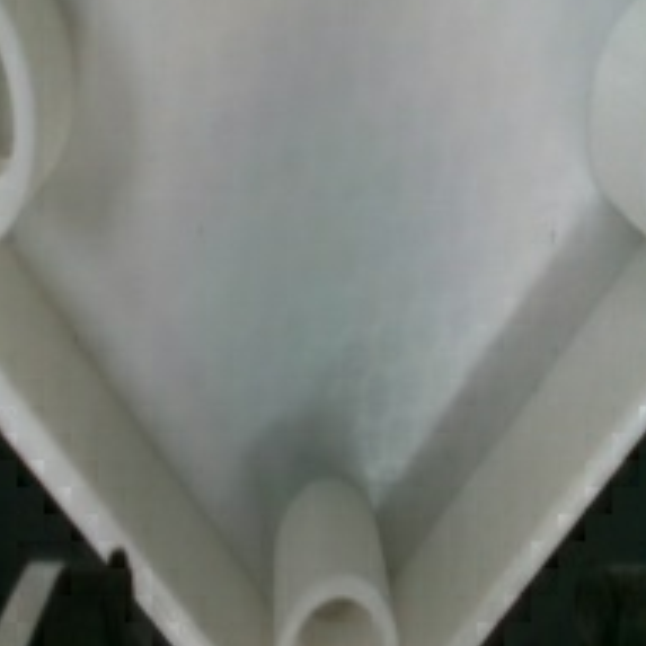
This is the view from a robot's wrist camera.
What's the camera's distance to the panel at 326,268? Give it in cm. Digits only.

14.0

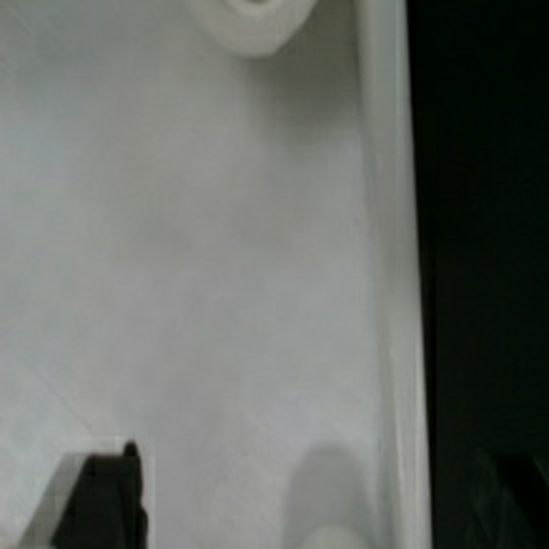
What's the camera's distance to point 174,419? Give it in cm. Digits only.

12.0

